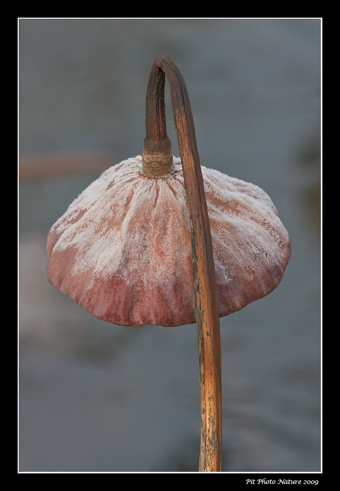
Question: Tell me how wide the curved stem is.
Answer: 0.7 centimetres

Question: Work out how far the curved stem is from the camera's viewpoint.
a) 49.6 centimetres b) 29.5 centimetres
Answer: b)

